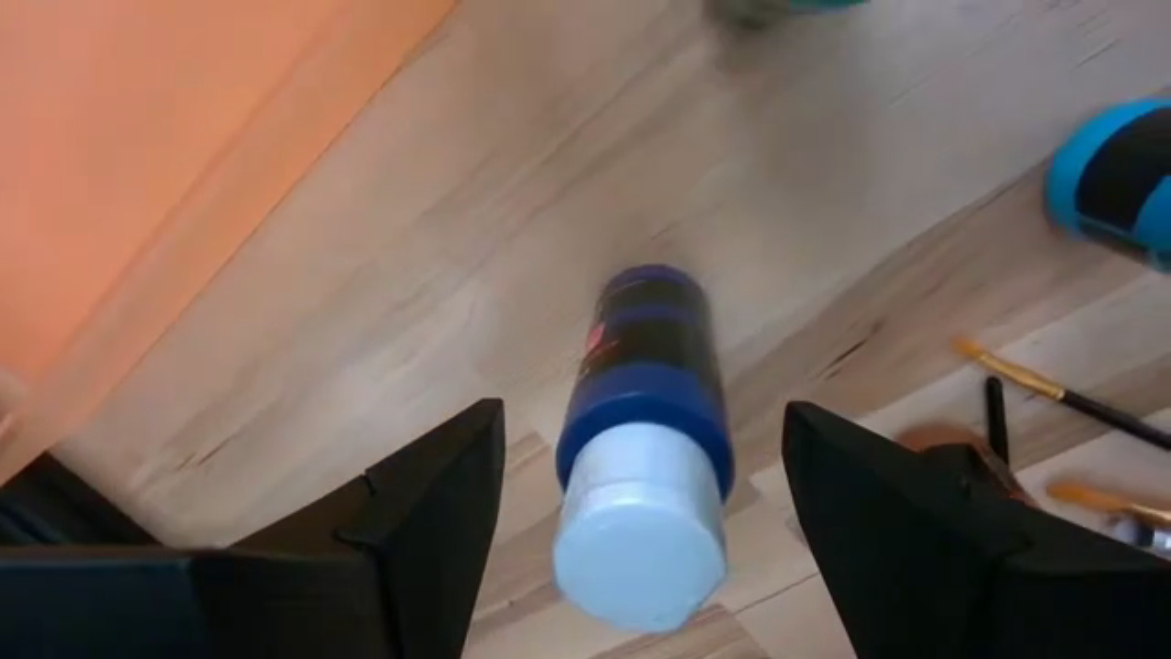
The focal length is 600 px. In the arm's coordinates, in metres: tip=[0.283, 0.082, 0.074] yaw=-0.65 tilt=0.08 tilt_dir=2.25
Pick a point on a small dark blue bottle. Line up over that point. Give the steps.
Small dark blue bottle: pixel (635, 440)
Going straight down, the gripper lands at: (644, 437)
Error right in the image ≈ -0.001 m
Error up in the image ≈ 0.007 m
Image right, in the arm's axes = (cos(yaw), sin(yaw)) = (cos(-0.65), sin(-0.65)) = (0.796, -0.605)
Image up, in the arm's axes = (-sin(yaw), cos(yaw)) = (0.605, 0.796)
Move = error right × image right + error up × image up = -0.001 × (0.796, -0.605) + 0.007 × (0.605, 0.796) = (0.003, 0.006) m
New position = tip + move = (0.283, 0.082) + (0.003, 0.006) = (0.286, 0.088) m
Length of the move = √(0.003² + 0.006²) = 0.007 m
Lined up before moving (within 0.02 m)? 0.007 < 0.02, so yes
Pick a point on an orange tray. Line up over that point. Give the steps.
Orange tray: pixel (167, 149)
Going straight down, the gripper lands at: (644, 437)
Error right in the image ≈ -0.140 m
Error up in the image ≈ 0.050 m
Image right, in the arm's axes = (cos(yaw), sin(yaw)) = (cos(-0.65), sin(-0.65)) = (0.796, -0.605)
Image up, in the arm's axes = (-sin(yaw), cos(yaw)) = (0.605, 0.796)
Move = error right × image right + error up × image up = -0.140 × (0.796, -0.605) + 0.050 × (0.605, 0.796) = (-0.081, 0.125) m
New position = tip + move = (0.283, 0.082) + (-0.081, 0.125) = (0.202, 0.207) m
Length of the move = √((-0.081)² + 0.125²) = 0.149 m
Lined up before moving (within 0.02 m)? 0.149 ≥ 0.02, so no
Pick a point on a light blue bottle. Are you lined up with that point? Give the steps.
Light blue bottle: pixel (1111, 174)
Going straight down, the gripper lands at: (644, 437)
Error right in the image ≈ 0.103 m
Error up in the image ≈ 0.044 m
Image right, in the arm's axes = (cos(yaw), sin(yaw)) = (cos(-0.65), sin(-0.65)) = (0.796, -0.605)
Image up, in the arm's axes = (-sin(yaw), cos(yaw)) = (0.605, 0.796)
Move = error right × image right + error up × image up = 0.103 × (0.796, -0.605) + 0.044 × (0.605, 0.796) = (0.109, -0.027) m
New position = tip + move = (0.283, 0.082) + (0.109, -0.027) = (0.392, 0.055) m
Length of the move = √(0.109² + (-0.027)²) = 0.112 m
Lined up (within 0.02 m)? 0.112 ≥ 0.02, so no
